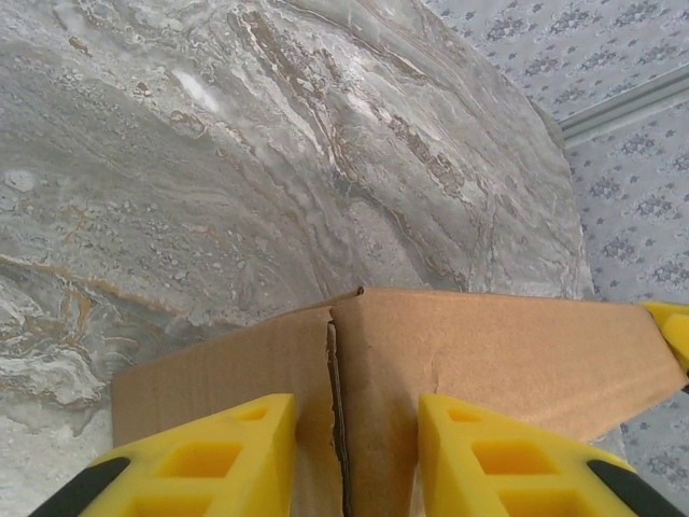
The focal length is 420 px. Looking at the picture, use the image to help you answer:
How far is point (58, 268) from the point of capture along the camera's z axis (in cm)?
19.2

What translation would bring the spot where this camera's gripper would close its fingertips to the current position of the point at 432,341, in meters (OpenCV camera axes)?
(0.021, -0.013, 0.020)

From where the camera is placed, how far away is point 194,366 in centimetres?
14.5

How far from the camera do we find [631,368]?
0.219 metres

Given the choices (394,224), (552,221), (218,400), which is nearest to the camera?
(218,400)

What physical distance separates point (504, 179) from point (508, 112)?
13.0 cm

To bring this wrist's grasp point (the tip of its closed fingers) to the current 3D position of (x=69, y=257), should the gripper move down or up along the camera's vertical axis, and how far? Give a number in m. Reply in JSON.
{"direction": "up", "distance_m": 0.036}

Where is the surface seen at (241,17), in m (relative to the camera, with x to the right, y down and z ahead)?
(-0.078, -0.174, 0.302)

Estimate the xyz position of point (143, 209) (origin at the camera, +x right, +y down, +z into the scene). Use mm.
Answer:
(-110, -27, 225)

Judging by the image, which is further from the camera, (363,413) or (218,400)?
(218,400)

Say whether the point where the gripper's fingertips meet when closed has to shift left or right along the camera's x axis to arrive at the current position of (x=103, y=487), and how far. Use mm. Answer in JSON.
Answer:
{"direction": "left", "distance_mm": 35}

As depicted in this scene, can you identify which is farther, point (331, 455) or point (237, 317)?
point (237, 317)

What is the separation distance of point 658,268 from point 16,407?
808 millimetres

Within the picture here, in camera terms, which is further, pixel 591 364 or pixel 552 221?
pixel 552 221

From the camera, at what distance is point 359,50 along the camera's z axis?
1.287 ft

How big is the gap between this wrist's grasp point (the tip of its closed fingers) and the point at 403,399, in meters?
0.013

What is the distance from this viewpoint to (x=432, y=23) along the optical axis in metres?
0.508

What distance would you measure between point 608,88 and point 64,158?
814 millimetres

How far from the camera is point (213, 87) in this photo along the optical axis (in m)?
0.273

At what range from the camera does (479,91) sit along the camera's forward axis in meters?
0.557

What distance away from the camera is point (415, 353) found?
0.107m

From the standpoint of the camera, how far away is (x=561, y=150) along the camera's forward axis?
0.737 meters

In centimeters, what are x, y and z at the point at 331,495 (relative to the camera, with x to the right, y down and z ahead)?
(-0.4, 5.2, 9.2)

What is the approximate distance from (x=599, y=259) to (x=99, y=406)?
30.61 inches

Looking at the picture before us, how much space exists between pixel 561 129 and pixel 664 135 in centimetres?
15.9

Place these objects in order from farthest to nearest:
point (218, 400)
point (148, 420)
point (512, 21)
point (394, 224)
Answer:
1. point (512, 21)
2. point (394, 224)
3. point (148, 420)
4. point (218, 400)

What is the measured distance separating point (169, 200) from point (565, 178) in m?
0.685
